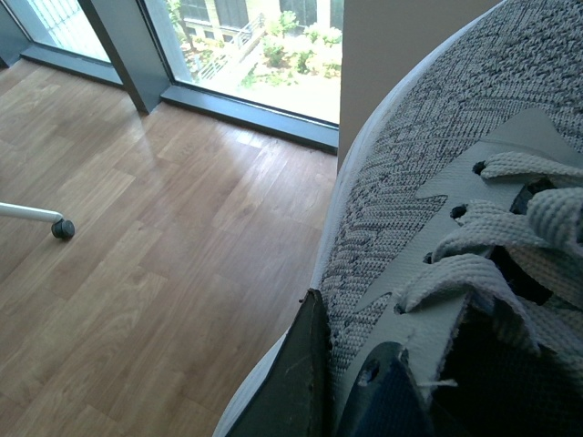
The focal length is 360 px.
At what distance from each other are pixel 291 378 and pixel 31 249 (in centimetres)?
127.7

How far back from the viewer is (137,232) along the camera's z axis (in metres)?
1.081

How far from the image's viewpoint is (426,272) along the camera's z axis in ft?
0.252

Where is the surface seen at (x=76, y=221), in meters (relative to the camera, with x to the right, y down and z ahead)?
(-0.672, -0.005, 1.125)

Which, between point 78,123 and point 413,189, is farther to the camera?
point 78,123

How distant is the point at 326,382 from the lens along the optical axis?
0.074 m

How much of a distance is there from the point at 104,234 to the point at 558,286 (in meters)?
1.188

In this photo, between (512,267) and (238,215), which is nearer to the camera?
(512,267)

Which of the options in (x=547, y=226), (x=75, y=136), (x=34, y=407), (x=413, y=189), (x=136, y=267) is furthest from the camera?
(x=75, y=136)

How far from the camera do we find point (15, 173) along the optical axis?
1.277 m

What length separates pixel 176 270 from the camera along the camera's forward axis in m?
0.989

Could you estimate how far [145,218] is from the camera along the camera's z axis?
111.1cm

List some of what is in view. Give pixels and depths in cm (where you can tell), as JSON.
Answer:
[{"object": "caster wheel", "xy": [62, 229], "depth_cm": 106.9}, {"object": "floor-level window", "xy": [256, 45]}]

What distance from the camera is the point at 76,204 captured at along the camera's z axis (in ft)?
3.833

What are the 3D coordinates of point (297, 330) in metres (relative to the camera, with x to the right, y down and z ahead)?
(0.001, 0.024, 0.081)

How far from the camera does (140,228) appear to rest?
1089 millimetres

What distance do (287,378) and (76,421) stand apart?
96.1 centimetres

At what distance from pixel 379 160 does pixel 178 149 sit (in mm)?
1268
